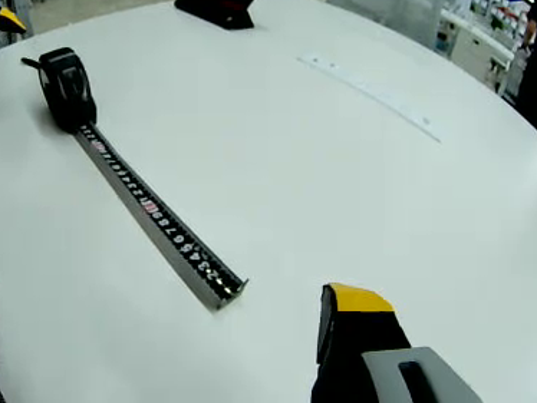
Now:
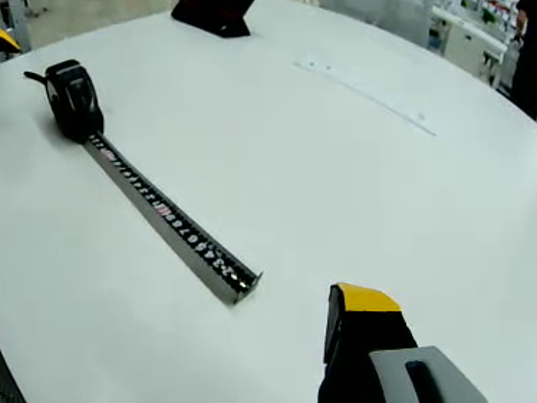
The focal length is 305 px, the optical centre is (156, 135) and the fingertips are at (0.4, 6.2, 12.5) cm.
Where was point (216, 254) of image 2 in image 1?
[201, 256]
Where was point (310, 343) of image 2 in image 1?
[302, 345]
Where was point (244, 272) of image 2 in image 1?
[229, 277]
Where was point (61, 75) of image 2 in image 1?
[53, 63]
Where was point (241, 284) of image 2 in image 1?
[226, 290]
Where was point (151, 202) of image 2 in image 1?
[138, 199]
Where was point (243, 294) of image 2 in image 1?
[227, 301]
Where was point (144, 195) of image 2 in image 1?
[132, 191]
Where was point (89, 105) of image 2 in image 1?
[82, 94]
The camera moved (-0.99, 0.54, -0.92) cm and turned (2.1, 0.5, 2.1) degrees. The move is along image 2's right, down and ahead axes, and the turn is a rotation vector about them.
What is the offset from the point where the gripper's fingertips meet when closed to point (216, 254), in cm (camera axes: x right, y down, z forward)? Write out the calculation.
In image 1: (201, 256)
Lens distortion: small
With the camera's turn undone = (201, 256) rotated by (-2.1, -0.5, -2.1) degrees = (204, 267)
Disparity in y = 267 − 254 = 13 px
Pixels from centre = 267 − 135 = 132 px
Depth = (focal length × move down − pixels from centre × move ahead) ÷ disparity = (305 × 0.54 − 132 × (-0.92)) ÷ 13 = (164.7 − (-121.44)) ÷ 13 = 286.14 ÷ 13 = 22.0 cm
Right of the camera ≈ 4.6 cm
Down from the camera ≈ 9.2 cm
From the fingertips = (right, down, depth) − fingertips = (4.6, 9.2, 22.0) − (0.4, 6.2, 12.5) = (4.2, 3.0, 9.5) cm
Would the fingertips close on that exact spot? no
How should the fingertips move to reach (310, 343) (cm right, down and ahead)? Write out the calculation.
In image 1: (302, 345)
Lens distortion: too large to triangulate
Depth by eye ≈ 15.7 cm
Right of the camera ≈ 10.9 cm
Down from the camera ≈ 14.6 cm
From the fingertips = (right, down, depth) − fingertips = (10.9, 14.6, 15.7) − (0.4, 6.2, 12.5) = (10.5, 8.4, 3.2) cm
Would the fingertips close on that exact spot? no
